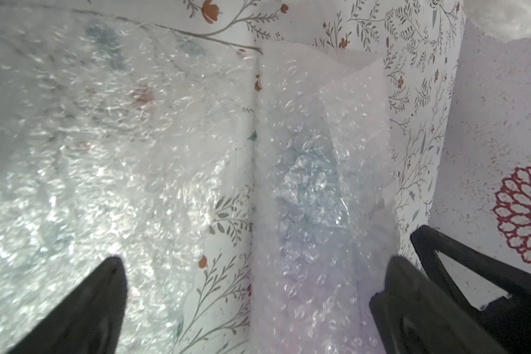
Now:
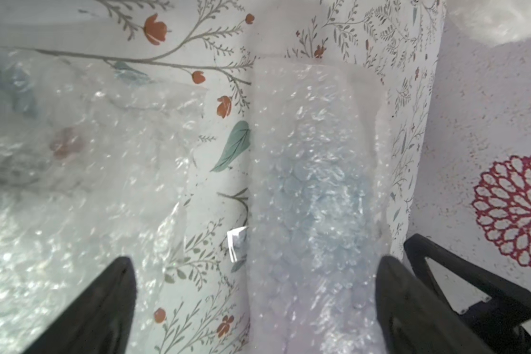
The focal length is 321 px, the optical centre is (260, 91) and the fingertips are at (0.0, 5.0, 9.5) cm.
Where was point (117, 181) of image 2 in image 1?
[180, 128]
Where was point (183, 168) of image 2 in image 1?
[227, 130]
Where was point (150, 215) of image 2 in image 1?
[206, 157]
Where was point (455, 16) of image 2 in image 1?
[471, 14]
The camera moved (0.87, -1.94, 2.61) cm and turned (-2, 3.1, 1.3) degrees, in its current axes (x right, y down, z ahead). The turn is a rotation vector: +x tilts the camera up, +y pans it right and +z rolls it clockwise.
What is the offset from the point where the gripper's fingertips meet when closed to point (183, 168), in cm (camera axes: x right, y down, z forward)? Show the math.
In image 1: (227, 130)
Lens distortion: small
With the camera's turn undone = (227, 130) rotated by (2, -3.1, -1.3) degrees = (210, 120)
Disparity in y = 120 − 168 = -48 px
Pixels from centre = 120 − 91 = 29 px
Depth = (focal length × move down − pixels from centre × move ahead) ÷ disparity = (321 × (-1.94) − 29 × 2.61) ÷ (-48) = (-622.74 − 75.69) ÷ (-48) = -698.43 ÷ (-48) = 14.6 cm
Right of the camera ≈ -3.5 cm
Down from the camera ≈ 3.3 cm
From the fingertips = (right, down, depth) − fingertips = (-3.5, 3.3, 14.6) − (0.0, 5.0, 9.5) = (-3.5, -1.7, 5.1) cm
Is that point where the fingertips would close? no
